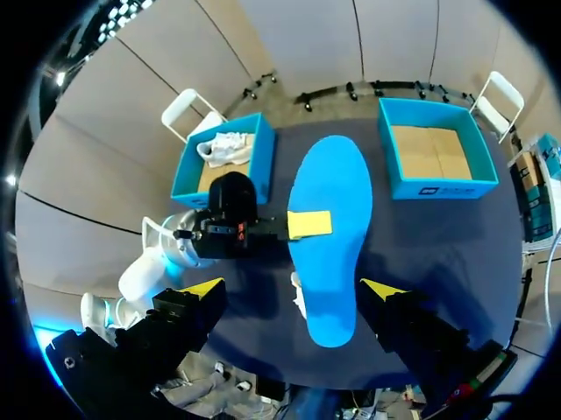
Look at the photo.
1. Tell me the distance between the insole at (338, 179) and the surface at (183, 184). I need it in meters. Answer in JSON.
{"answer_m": 0.704}
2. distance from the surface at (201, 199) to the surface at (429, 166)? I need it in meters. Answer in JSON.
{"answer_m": 0.813}
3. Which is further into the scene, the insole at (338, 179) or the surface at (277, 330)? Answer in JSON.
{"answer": "surface at (277, 330)"}
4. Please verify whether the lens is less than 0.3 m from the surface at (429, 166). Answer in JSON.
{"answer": false}
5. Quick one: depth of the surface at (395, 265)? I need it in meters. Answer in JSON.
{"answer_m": 0.462}
